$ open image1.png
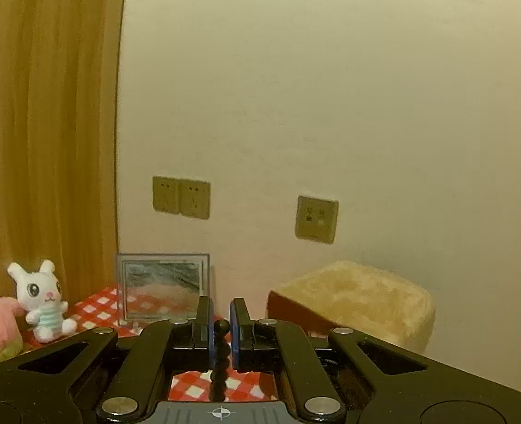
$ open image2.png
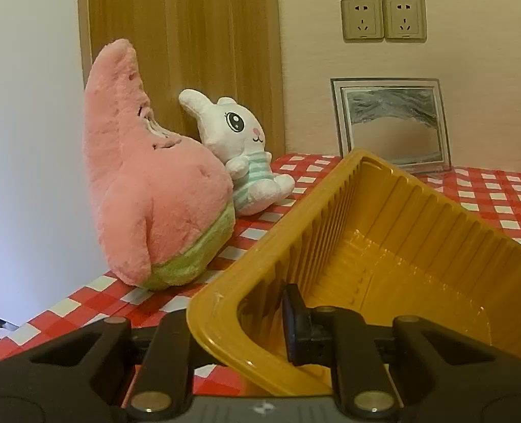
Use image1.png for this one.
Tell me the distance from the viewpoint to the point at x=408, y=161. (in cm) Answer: 62.6 cm
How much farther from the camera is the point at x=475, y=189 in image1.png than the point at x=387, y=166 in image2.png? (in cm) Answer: 28.0 cm
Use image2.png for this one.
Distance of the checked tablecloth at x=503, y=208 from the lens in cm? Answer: 48.9 cm
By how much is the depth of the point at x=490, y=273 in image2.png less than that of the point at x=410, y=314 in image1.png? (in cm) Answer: 18.2 cm
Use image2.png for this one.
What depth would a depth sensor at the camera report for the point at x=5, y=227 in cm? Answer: 60.0 cm
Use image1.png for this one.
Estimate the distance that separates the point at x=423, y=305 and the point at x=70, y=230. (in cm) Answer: 80.7 cm
